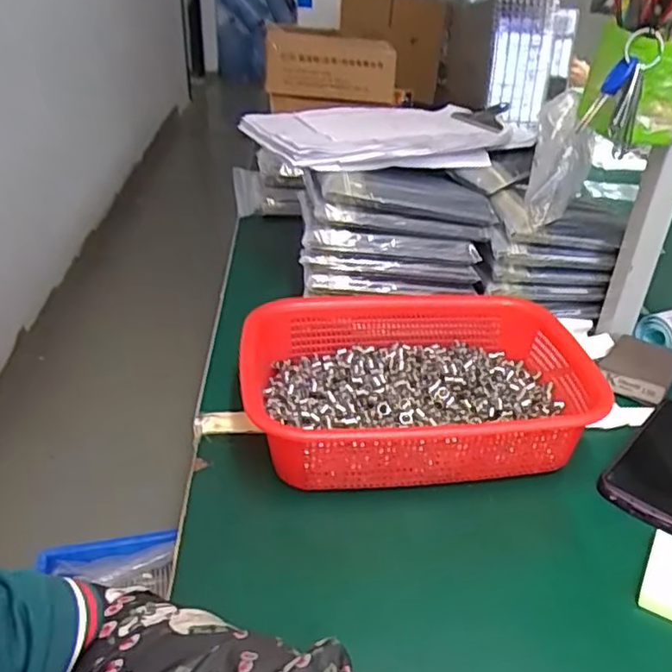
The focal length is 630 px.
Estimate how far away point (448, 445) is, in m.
0.505
